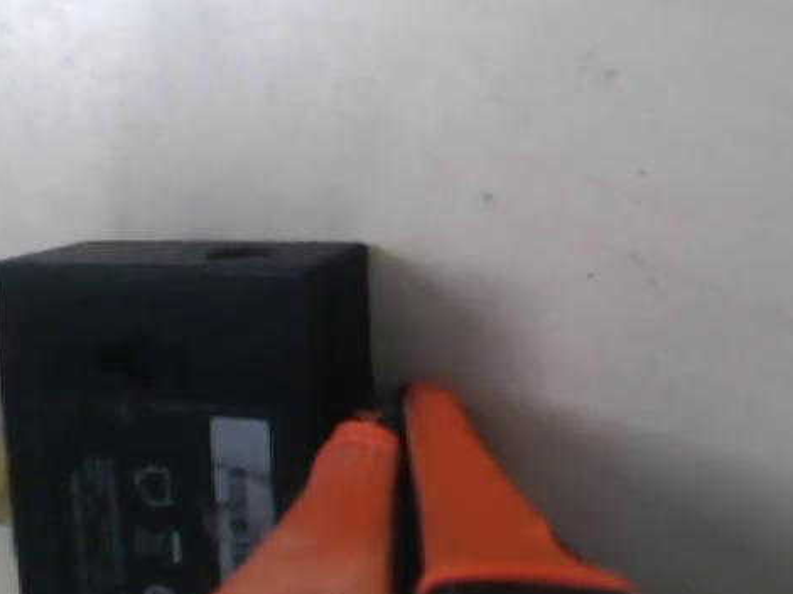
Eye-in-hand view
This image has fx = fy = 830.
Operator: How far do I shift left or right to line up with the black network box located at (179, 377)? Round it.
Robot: left by 3 cm
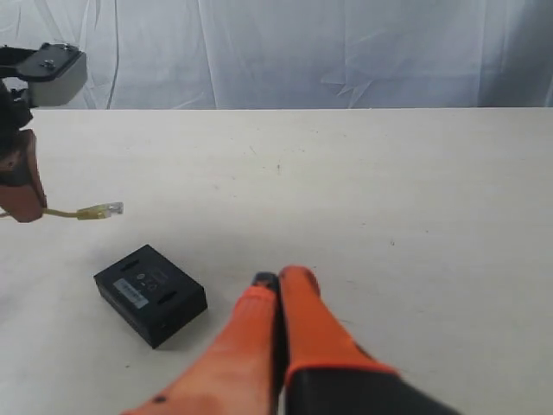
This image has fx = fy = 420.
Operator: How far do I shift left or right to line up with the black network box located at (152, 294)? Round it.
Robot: left by 10 cm
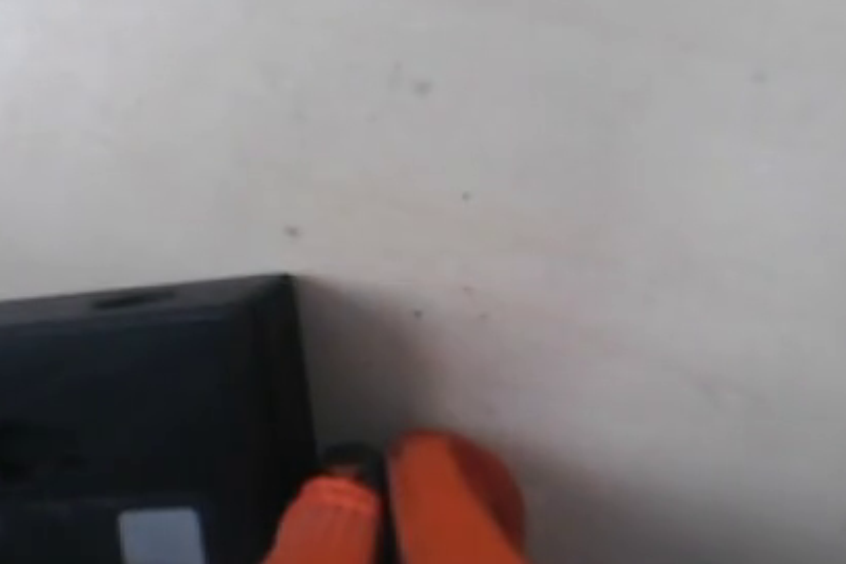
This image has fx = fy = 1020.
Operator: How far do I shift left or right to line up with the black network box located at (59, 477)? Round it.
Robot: left by 4 cm
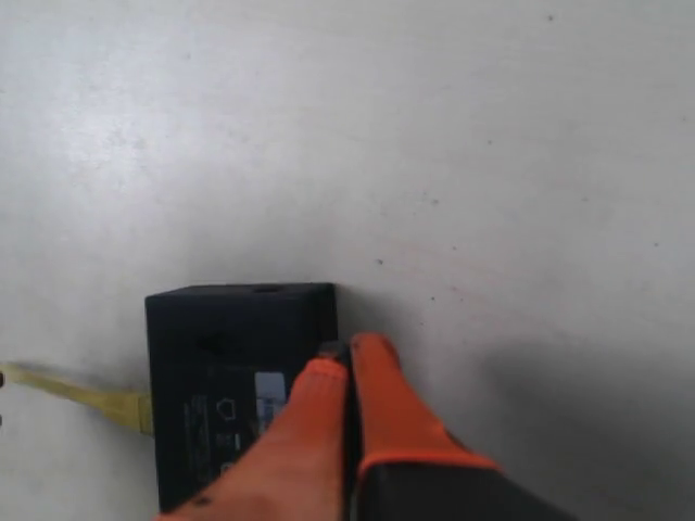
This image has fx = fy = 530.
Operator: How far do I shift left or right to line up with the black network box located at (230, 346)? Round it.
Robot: left by 3 cm
